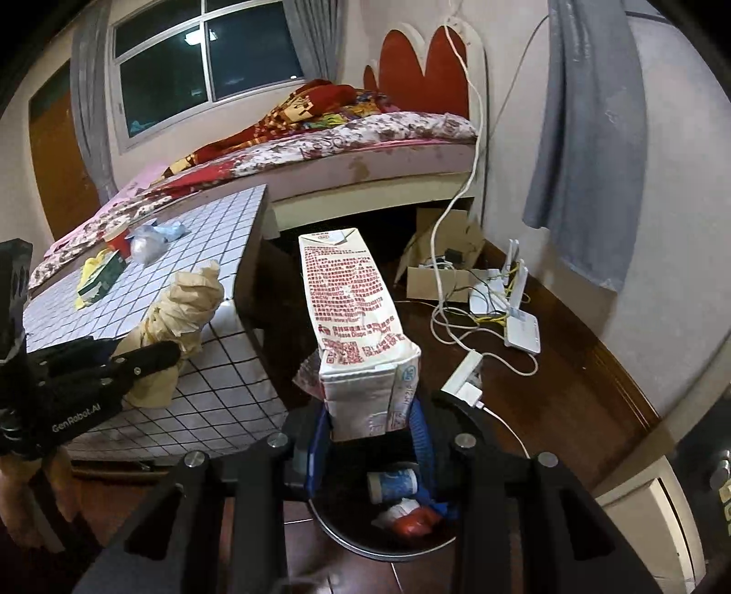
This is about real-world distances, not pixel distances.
> what is distance between point [162, 325] and point [495, 145]
About 40.9 inches.
> Report the point-to-point distance between point [330, 78] and point [587, 398].
About 93.3 inches.
> Does the camera see point [363, 336] from a shorter distance than point [587, 398]? (Y/N)
Y.
> Now find how far point [501, 375] is from point [363, 336].
About 26.3 inches.
> Along the viewing direction, how far away is point [330, 78]?
About 60.1 inches.
> the depth at point [501, 375]?
About 25.6 inches.
> 6.8 inches: is point [450, 520] farther than that from the camera? (Y/N)
Y.
